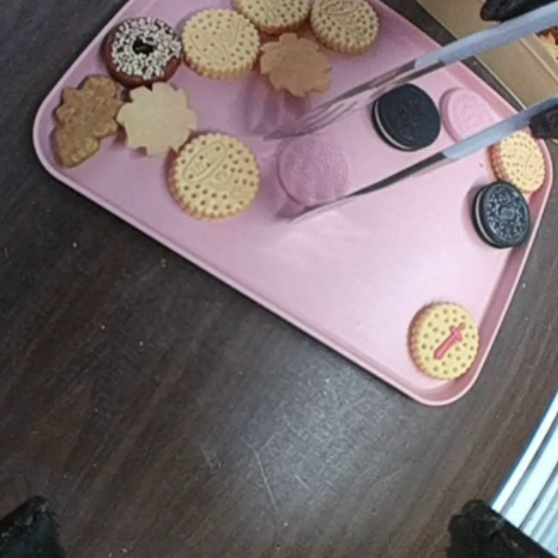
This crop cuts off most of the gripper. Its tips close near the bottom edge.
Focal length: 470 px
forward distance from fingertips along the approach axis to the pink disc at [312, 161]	21.5 cm
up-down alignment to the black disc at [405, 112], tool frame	up: 7.5 cm
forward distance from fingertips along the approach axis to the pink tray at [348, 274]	18.9 cm
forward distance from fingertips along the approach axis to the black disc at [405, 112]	23.6 cm
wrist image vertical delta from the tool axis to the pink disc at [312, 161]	up: 4.3 cm
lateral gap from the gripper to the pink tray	right: 5.4 cm
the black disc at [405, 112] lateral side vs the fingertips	right
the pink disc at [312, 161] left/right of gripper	right
